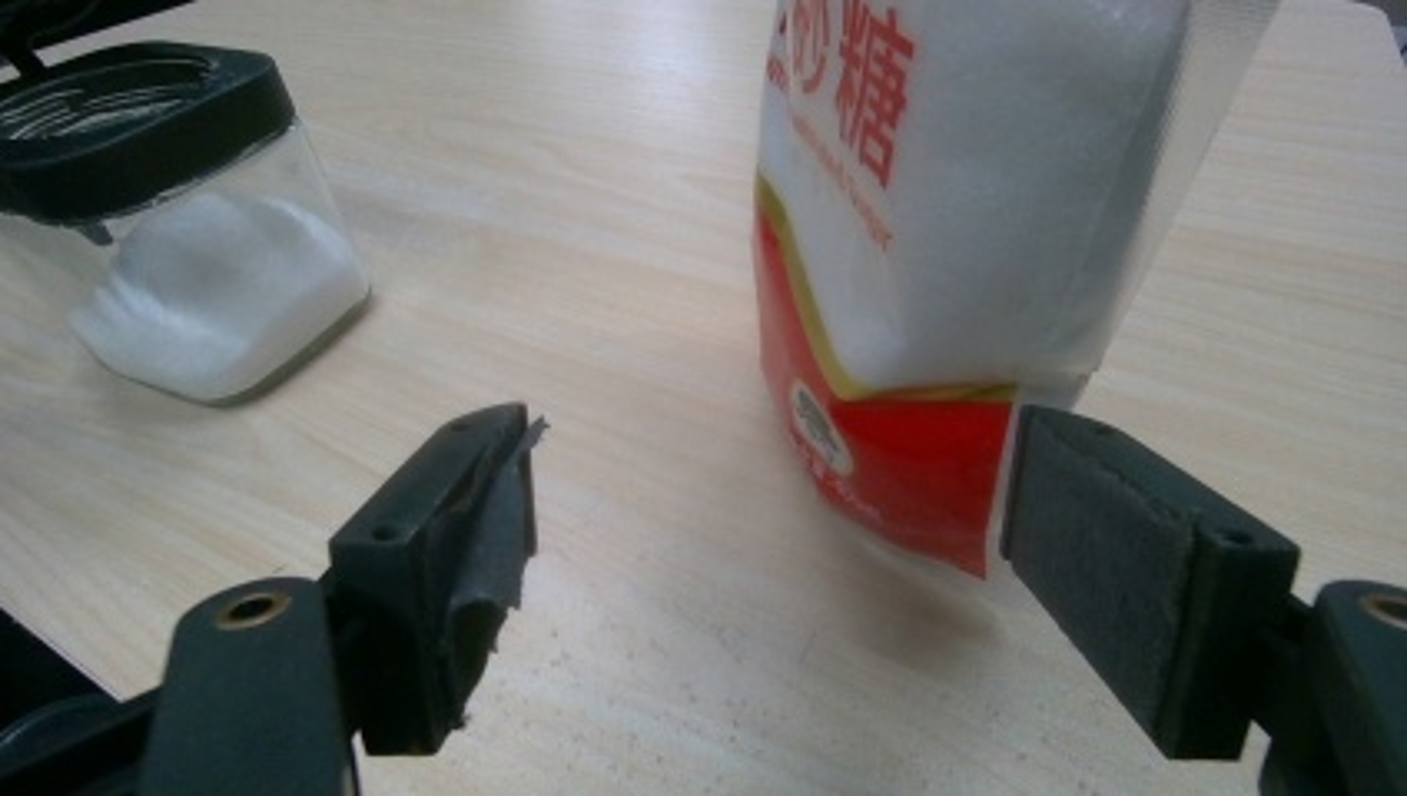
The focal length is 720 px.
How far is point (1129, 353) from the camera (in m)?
0.215
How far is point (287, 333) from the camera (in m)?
0.226
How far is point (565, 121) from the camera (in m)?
0.360
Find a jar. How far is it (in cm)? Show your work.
Position in the image: (214, 283)
Edge pixels: (97, 54), (244, 395)
Size in the image = sqrt((244 - 97)**2 + (395 - 54)**2) = 371 px
Real size ~ 10.8 cm
Depth = focal length * real size / size in the image = 720 * 10.8 / 371 = 21.0 cm
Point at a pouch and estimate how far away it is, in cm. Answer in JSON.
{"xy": [963, 200], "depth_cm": 9.3}
